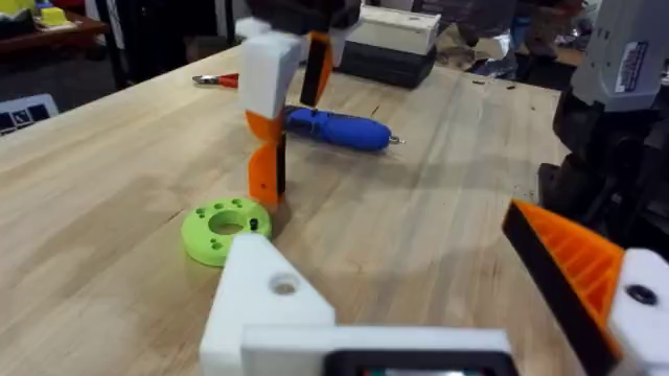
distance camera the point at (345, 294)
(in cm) About 35.2 cm.
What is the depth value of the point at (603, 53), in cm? Its depth is about 36.0 cm.
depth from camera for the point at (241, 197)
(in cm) It's roughly 45.5 cm from the lens.
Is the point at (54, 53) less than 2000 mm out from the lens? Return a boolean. False
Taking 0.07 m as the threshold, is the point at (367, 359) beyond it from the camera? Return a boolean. True
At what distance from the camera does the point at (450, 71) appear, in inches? Roughly 36.1 in from the viewpoint.
